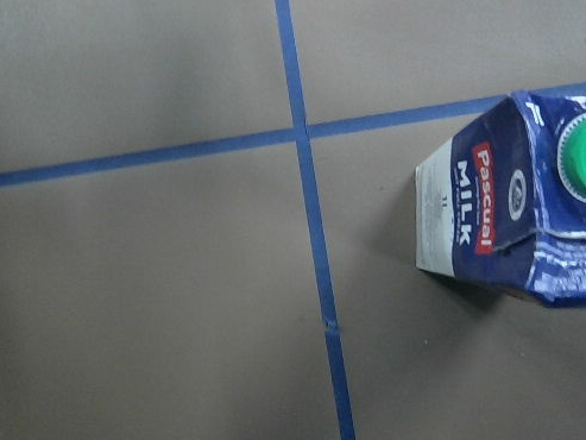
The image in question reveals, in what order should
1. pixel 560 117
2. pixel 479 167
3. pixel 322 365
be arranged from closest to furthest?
pixel 560 117
pixel 479 167
pixel 322 365

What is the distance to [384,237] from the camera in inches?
14.87

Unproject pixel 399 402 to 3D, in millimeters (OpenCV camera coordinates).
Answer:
(72, 123, 373)

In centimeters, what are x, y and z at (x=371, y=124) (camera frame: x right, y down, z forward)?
(5.4, -6.6, 38.1)

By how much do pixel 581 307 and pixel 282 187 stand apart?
232 mm

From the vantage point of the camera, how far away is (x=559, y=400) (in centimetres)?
36.7

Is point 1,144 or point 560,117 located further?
point 1,144

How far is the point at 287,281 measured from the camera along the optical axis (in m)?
0.380

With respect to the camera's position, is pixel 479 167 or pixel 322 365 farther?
pixel 322 365

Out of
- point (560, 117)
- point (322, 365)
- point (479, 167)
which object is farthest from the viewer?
point (322, 365)

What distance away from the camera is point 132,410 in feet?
1.252

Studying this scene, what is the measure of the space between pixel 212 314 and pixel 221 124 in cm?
13.2

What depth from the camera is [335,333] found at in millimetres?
377

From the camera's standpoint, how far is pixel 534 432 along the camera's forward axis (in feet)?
1.205

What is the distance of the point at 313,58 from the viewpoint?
0.385m

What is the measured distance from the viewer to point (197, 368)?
0.380m

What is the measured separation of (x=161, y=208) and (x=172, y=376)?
115 mm

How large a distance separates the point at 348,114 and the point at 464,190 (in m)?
0.146

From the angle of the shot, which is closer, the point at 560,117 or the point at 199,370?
the point at 560,117

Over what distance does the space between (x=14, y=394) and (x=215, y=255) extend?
0.552 feet

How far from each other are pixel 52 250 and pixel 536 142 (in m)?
0.324

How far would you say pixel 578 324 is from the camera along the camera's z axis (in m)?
0.369

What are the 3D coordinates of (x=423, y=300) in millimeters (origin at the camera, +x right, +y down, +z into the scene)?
(89, 55, 374)
